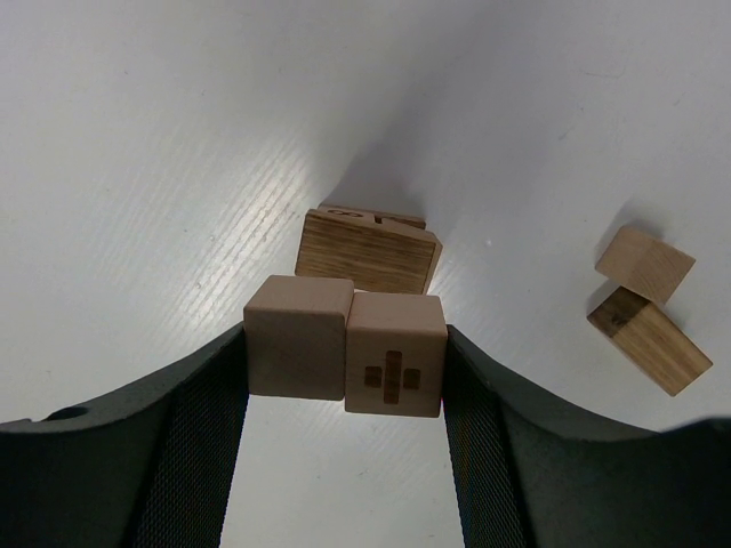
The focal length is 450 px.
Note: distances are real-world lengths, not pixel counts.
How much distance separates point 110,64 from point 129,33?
19mm

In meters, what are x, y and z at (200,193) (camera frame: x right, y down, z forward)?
(-0.092, -0.047, 0.251)

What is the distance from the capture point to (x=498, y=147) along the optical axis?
24.4 cm

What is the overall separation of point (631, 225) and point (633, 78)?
0.080 meters

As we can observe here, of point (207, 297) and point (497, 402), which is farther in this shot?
point (207, 297)

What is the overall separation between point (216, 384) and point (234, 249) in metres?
0.164

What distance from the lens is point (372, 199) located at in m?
0.253

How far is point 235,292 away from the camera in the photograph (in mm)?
270

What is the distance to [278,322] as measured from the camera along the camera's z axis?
131 millimetres

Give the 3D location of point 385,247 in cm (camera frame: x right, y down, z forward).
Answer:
(1.0, -1.3, 20.1)

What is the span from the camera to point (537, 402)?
0.083 meters

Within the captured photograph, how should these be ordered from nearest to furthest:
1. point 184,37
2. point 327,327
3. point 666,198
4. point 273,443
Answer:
point 327,327 → point 184,37 → point 666,198 → point 273,443

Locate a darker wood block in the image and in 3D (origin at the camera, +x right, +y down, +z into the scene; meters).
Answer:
(368, 249), at (0.002, -0.012, 0.202)

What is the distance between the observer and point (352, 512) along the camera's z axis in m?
0.323

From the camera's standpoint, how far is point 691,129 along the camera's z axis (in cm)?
24.2

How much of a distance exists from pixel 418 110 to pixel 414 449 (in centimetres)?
21.8

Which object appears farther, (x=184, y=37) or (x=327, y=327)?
(x=184, y=37)

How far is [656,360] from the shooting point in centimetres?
25.3
